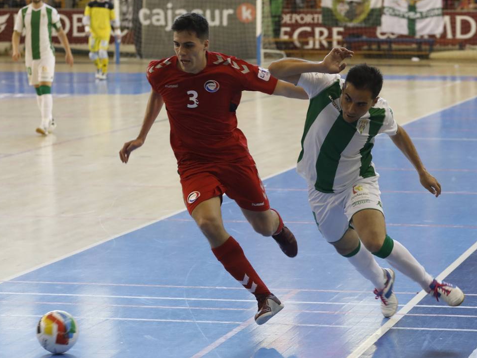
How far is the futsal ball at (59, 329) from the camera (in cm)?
511.3
